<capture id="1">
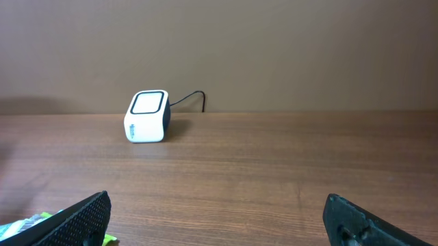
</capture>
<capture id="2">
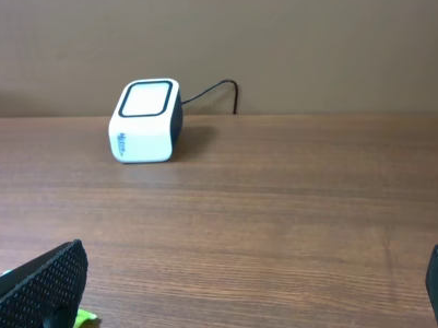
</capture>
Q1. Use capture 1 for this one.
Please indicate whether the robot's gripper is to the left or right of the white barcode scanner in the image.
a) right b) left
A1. a

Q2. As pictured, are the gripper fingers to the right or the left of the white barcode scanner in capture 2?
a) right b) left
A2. a

